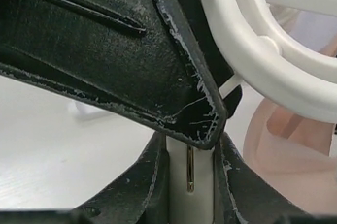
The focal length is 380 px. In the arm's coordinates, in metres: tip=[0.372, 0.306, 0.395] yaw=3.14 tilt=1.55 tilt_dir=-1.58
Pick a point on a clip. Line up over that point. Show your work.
Clip: at (189, 207)
Spot straight below the gripper: (194, 141)
Error right in the picture ≈ -0.004 m
Error up in the picture ≈ -0.032 m
Picture right, in the arm's axes = (cos(yaw), sin(yaw)) = (cos(3.14), sin(3.14)) = (-1.000, 0.002)
Picture up, in the arm's axes = (-sin(yaw), cos(yaw)) = (-0.002, -1.000)
Move = error right × picture right + error up × picture up = -0.004 × (-1.000, 0.002) + (-0.032) × (-0.002, -1.000) = (0.004, 0.032) m
New position = tip + move = (0.372, 0.306) + (0.004, 0.032) = (0.376, 0.338) m
Distance to move = √(0.004² + 0.032²) = 0.032 m
Lined up already (within 0.02 m)? 0.032 ≥ 0.02, so no
